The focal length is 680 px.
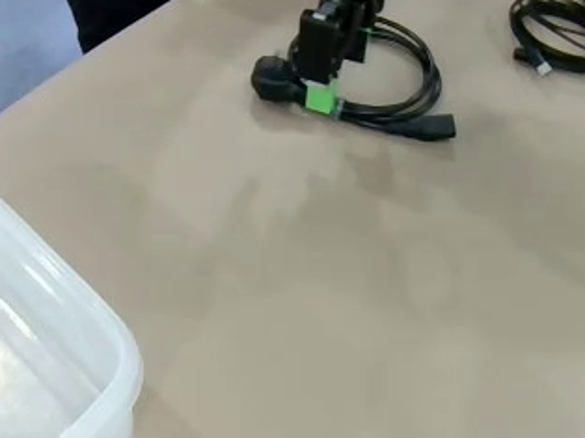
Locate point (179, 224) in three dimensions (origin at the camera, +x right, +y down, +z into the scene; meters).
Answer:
(-0.091, 0.004, 0.544)

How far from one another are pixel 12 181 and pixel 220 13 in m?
0.29

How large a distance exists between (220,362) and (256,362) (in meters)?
0.03

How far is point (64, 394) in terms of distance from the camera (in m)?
0.44

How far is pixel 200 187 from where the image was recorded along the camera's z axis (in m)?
0.57

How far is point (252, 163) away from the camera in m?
0.59

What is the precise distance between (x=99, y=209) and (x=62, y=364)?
5.77 inches

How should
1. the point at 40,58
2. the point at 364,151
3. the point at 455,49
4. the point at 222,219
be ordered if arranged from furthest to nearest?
1. the point at 40,58
2. the point at 455,49
3. the point at 364,151
4. the point at 222,219

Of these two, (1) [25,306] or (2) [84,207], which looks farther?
(2) [84,207]

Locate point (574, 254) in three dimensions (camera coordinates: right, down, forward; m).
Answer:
(0.244, 0.025, 0.551)

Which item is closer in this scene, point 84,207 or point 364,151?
point 84,207

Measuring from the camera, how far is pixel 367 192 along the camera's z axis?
57.4 cm

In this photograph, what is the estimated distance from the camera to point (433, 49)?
701 millimetres

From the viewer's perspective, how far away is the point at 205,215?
1.805 ft

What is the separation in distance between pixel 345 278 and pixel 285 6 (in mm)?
355

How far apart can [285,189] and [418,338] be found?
0.557ft

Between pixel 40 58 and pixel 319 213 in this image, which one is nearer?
pixel 319 213

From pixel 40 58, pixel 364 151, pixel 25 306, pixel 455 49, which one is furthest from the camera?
pixel 40 58

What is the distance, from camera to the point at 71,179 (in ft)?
1.86

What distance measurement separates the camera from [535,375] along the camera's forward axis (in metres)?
0.48

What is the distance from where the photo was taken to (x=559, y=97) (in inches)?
26.49

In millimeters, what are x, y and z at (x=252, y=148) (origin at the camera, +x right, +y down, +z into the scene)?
(-35, -63, 598)

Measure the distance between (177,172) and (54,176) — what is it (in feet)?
0.36
